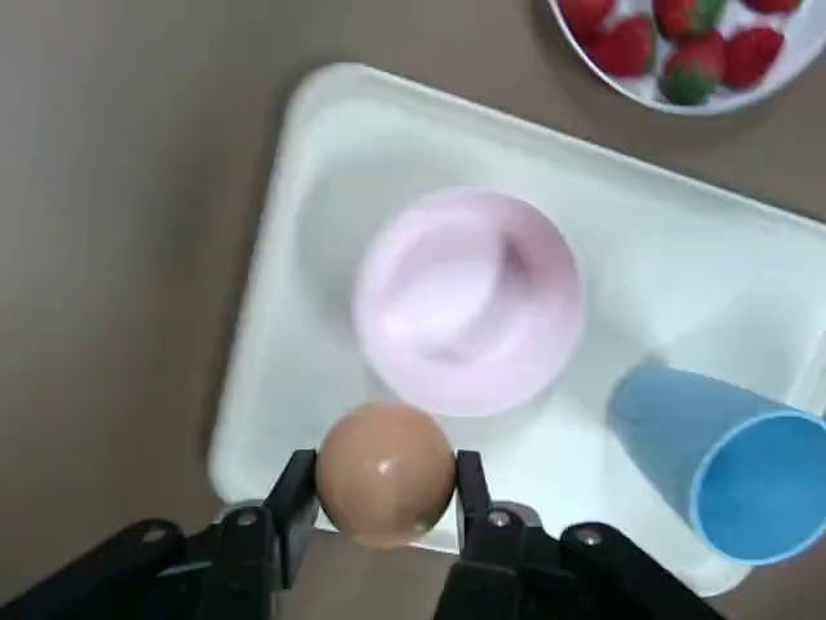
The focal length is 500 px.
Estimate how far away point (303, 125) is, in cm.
26.2
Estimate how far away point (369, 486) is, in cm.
13.7
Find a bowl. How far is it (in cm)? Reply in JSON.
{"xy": [469, 300], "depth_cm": 28.6}
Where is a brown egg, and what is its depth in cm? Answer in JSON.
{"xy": [385, 473], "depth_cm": 13.7}
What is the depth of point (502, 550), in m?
0.10
